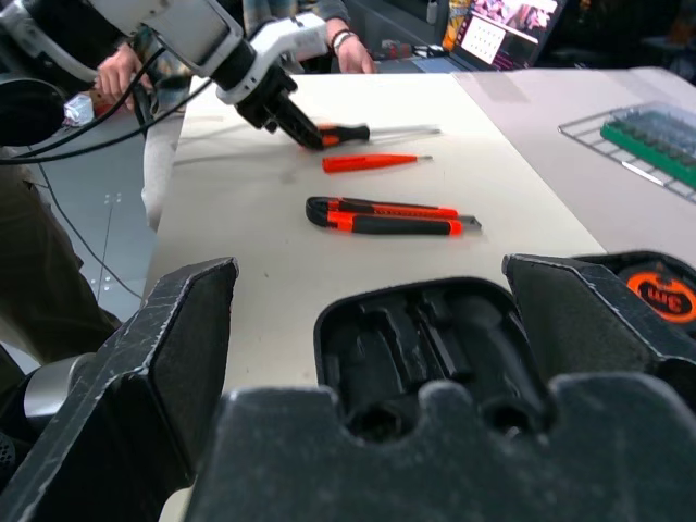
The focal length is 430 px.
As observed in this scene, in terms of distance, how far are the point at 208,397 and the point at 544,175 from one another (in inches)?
19.41

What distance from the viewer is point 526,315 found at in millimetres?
94

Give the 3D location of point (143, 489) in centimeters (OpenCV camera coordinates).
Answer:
(-2.8, 3.3, 6.0)

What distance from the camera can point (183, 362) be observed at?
0.216 feet

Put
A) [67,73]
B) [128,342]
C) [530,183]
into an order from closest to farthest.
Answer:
[128,342] < [67,73] < [530,183]

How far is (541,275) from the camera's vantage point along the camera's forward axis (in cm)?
8.6

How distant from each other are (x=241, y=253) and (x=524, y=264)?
0.938ft

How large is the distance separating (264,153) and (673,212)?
44.1cm

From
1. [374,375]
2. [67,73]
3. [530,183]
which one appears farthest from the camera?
[530,183]

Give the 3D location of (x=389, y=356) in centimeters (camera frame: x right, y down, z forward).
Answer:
(3.0, 6.0, 27.0)

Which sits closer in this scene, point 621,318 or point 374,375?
point 621,318

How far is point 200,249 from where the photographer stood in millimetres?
353

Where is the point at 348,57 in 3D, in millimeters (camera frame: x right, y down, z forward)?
(13, -388, 805)

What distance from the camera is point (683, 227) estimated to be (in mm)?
419

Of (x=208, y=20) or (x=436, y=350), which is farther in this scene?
(x=208, y=20)

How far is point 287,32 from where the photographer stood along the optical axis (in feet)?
1.273

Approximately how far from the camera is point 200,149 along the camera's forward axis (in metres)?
0.482

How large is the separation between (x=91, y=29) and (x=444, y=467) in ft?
1.253

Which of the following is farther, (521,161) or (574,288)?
(521,161)

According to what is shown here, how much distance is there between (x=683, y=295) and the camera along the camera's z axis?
0.295 m

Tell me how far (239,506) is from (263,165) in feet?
1.469

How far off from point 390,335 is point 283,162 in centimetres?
26.5

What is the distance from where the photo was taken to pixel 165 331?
6.3cm
